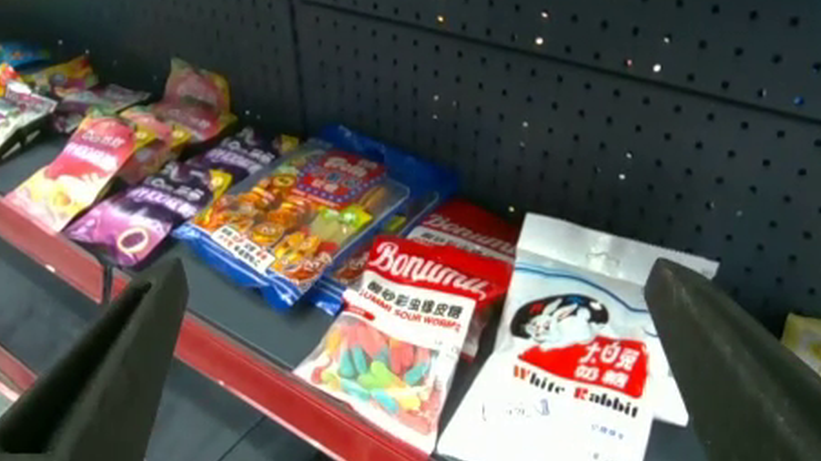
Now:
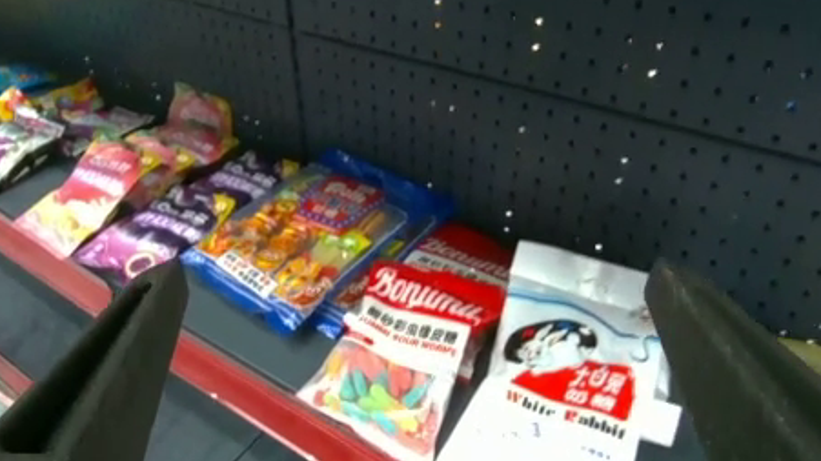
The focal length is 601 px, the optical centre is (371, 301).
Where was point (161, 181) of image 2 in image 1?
[155, 156]
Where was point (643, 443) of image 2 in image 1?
[657, 422]
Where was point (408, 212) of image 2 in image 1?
[411, 187]
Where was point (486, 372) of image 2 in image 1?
[492, 348]
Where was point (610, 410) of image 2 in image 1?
[623, 387]
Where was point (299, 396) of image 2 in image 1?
[296, 373]
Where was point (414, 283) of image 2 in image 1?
[416, 257]
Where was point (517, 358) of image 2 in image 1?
[525, 333]
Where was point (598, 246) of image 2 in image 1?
[608, 221]
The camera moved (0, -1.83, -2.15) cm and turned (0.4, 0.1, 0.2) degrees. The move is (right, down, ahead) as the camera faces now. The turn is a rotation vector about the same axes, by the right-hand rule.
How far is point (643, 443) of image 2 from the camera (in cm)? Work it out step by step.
Match in image 1: (657, 422)
Lens distortion: small
Corrected for the turn = (657, 422) rotated by (-0.4, -0.1, -0.2) degrees = (657, 425)
Parallax in y = 425 − 443 = -18 px
Pixels from centre = 425 − 301 = 124 px
Depth = (focal length × move down − pixels from centre × move ahead) / parallax = (601 × (-1.83) − 124 × (-2.15)) / (-18) = (-1099.83 − (-266.6)) / (-18) = -833.23 / (-18) = 46.3 cm
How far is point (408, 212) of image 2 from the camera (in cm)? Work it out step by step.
Match in image 1: (411, 187)
Lens distortion: small
Corrected for the turn = (411, 187) rotated by (-0.4, -0.1, -0.2) degrees = (410, 191)
Parallax in y = 191 − 212 = -21 px
Pixels from centre = 191 − 301 = -110 px
Depth = (focal length × move down − pixels from centre × move ahead) / parallax = (601 × (-1.83) − (-110) × (-2.15)) / (-21) = (-1099.83 − 236.5) / (-21) = -1336.33 / (-21) = 63.6 cm
